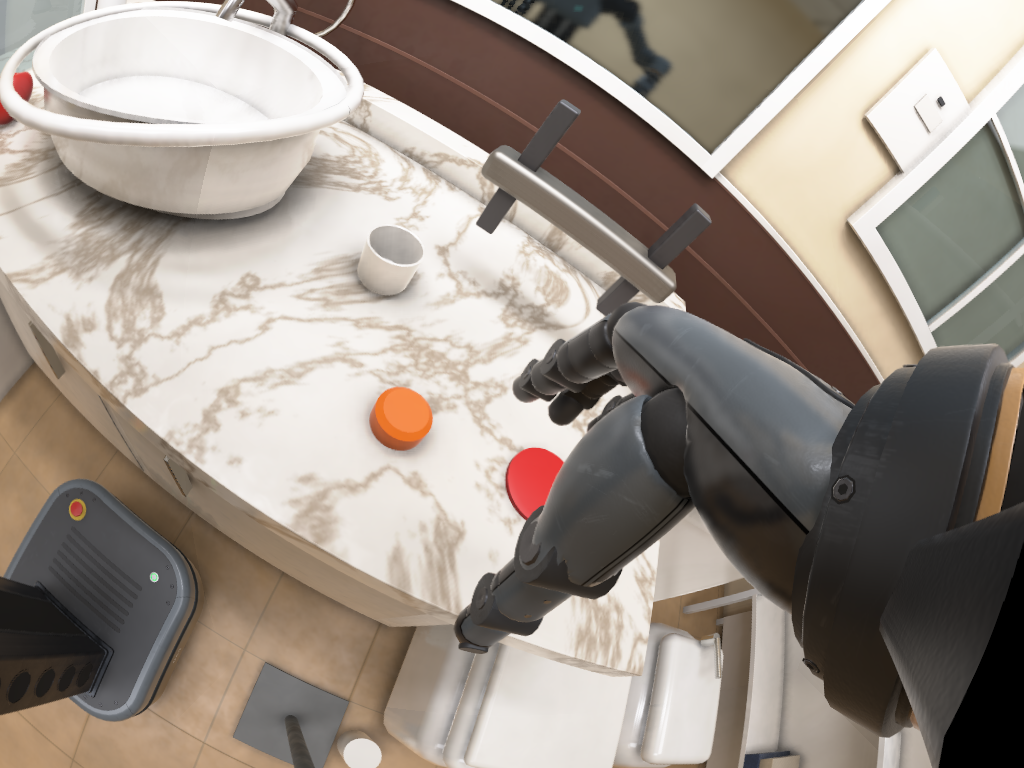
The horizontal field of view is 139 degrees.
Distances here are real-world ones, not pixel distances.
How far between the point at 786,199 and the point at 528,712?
1144 mm

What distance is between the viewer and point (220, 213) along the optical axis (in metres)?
0.364

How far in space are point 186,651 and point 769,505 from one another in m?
1.232

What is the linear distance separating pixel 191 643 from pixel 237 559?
27.4 centimetres

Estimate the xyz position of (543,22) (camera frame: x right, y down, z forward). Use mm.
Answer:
(59, -671, 581)

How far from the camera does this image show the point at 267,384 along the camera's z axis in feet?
1.107

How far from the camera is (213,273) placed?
35.5 cm

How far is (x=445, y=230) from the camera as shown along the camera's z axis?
0.593 meters

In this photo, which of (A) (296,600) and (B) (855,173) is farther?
(A) (296,600)

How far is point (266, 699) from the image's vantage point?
2.341ft

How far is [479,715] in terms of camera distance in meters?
0.591

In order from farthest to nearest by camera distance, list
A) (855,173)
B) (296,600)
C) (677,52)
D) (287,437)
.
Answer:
(296,600) > (855,173) > (677,52) > (287,437)

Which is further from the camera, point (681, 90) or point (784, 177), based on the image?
point (784, 177)

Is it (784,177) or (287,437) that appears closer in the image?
(287,437)

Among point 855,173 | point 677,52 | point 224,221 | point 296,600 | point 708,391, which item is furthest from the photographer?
point 296,600

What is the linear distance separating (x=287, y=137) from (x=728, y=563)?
0.908m

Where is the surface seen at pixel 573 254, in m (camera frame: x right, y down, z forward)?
(0.108, -0.228, 0.715)

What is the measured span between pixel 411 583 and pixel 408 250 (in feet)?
1.194

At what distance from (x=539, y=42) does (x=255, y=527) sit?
1.031 metres

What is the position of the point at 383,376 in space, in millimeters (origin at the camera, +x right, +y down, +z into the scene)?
(-129, -8, 410)

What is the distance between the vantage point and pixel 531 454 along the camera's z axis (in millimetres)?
448

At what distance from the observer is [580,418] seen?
531mm

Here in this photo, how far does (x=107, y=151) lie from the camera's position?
235mm
